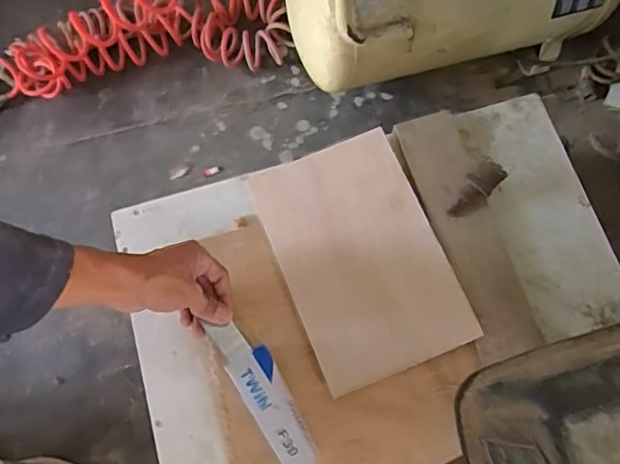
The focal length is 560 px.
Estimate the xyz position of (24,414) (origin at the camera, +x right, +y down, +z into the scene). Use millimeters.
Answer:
(-427, 274, 834)

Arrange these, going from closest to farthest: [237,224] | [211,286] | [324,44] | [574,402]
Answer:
1. [574,402]
2. [211,286]
3. [237,224]
4. [324,44]

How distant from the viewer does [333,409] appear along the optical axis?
59.7cm

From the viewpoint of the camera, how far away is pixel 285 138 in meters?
0.94

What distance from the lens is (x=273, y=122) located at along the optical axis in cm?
94.5

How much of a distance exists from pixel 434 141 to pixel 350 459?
1.223 feet

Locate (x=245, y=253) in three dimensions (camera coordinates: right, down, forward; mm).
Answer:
(-75, 25, 645)

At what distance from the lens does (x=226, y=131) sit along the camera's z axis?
950 millimetres

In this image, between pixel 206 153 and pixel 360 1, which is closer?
pixel 360 1

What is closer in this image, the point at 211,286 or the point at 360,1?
the point at 211,286

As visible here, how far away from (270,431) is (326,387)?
0.285 ft

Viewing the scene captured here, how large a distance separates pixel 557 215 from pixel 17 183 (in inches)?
32.87

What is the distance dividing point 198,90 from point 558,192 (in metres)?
0.61

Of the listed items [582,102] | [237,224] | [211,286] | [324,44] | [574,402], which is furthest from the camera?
[582,102]

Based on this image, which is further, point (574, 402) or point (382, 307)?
point (382, 307)

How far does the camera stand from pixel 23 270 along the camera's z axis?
402 millimetres

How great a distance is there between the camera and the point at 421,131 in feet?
2.17

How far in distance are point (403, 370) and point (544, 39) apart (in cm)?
58.0

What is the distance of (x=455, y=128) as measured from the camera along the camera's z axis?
660mm

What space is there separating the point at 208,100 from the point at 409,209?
0.47 metres

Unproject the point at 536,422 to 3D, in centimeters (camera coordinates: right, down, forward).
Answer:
(10.4, 8.8, 25.6)

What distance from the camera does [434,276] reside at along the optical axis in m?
0.63

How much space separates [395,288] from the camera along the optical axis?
0.63m
